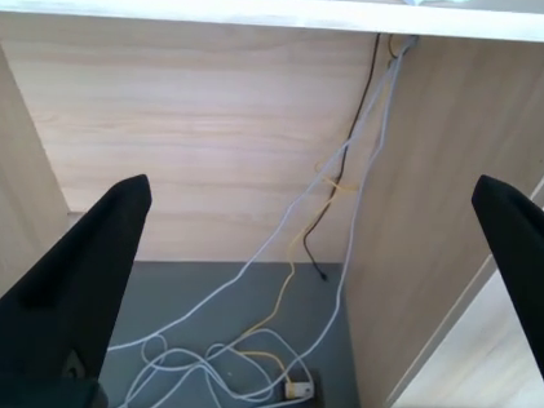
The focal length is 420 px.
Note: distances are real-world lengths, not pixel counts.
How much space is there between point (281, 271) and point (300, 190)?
0.313m

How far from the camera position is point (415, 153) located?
76.4cm

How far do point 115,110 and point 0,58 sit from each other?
0.736 feet

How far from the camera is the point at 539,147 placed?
43.0cm

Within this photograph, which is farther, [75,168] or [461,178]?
[75,168]

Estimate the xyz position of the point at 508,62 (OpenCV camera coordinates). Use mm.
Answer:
(282, -168, 501)

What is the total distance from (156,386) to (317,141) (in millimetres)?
742

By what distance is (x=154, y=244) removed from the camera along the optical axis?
4.230ft

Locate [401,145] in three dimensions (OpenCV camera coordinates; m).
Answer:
(0.257, -0.114, 0.836)

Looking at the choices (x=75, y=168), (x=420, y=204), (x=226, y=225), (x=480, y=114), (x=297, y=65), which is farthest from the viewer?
(x=226, y=225)

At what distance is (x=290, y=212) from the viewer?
118.2cm

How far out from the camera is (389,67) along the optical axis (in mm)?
829

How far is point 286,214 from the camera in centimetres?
118.7

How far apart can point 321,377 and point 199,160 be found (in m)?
0.644

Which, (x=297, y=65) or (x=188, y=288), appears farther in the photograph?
(x=188, y=288)

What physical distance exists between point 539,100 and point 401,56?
40.0 cm

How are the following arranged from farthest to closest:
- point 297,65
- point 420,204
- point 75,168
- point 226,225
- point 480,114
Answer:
1. point 226,225
2. point 75,168
3. point 297,65
4. point 420,204
5. point 480,114

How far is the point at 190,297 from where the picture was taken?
1.262 m

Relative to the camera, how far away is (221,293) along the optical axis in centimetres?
127.0

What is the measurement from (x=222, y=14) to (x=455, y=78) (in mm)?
494

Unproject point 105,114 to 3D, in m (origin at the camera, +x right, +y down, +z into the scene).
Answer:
(-0.362, -0.196, 0.956)

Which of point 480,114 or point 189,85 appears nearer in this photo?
point 480,114

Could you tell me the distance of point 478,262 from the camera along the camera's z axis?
54.2 cm
